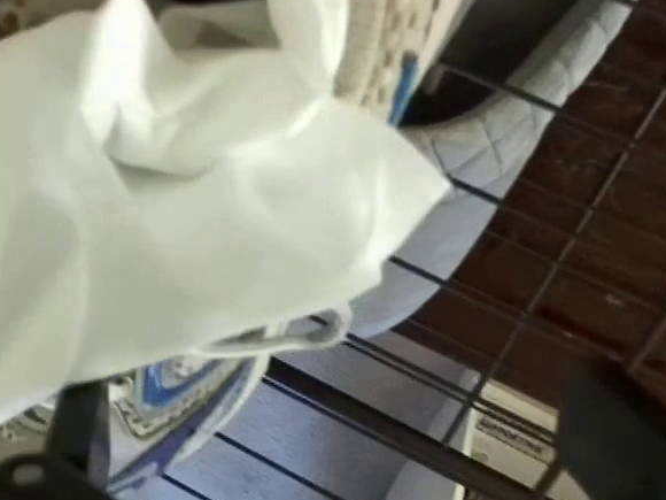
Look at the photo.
1. Work out how far the point at [95, 431] is from the camera's viewpoint.
12.6 cm
2. Could you estimate how far the crumpled white tissue near [128, 232] is from the camera?
14.7 cm
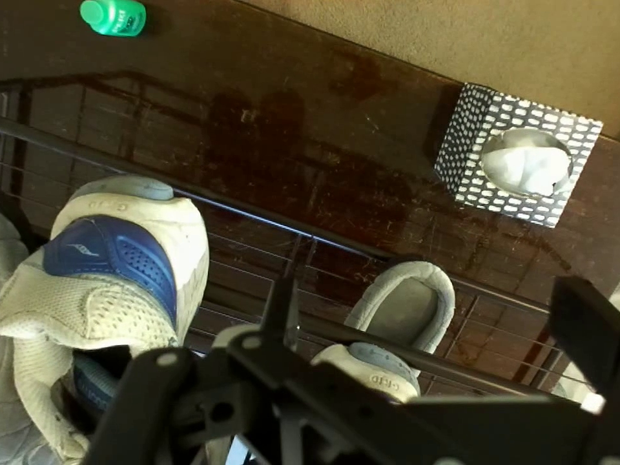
3. Work out how far the point at [560, 33] is from the camera's viewpoint.
125.4 cm
4. Could you estimate how far the sneaker near [372, 372] is from the camera?
30.3 cm
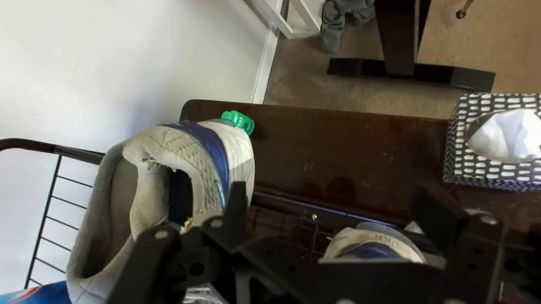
5. Work out how far the dark dresser near [338, 144] is from the camera's viewpoint.
61.6 cm
6. Could you estimate how far the point at [218, 90] is from the camera?
131.3 cm
